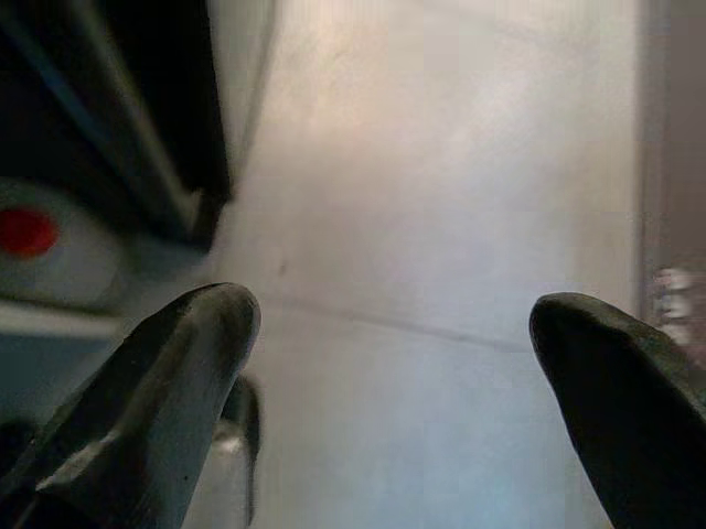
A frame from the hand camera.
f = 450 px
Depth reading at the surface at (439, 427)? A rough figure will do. ~26 in.
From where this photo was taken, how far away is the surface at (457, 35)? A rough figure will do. ~31 in.
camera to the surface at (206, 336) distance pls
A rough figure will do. ~3 in.
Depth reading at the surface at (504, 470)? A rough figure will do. ~26 in.
